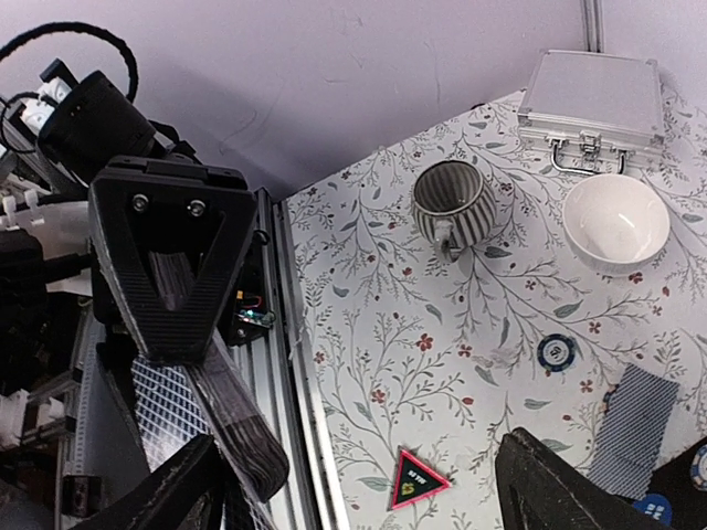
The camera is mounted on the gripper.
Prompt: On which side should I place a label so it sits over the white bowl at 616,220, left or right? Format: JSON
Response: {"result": "right"}

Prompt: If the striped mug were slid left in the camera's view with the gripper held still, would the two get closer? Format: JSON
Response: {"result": "yes"}

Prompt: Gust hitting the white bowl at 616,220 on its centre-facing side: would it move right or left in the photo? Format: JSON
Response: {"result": "right"}

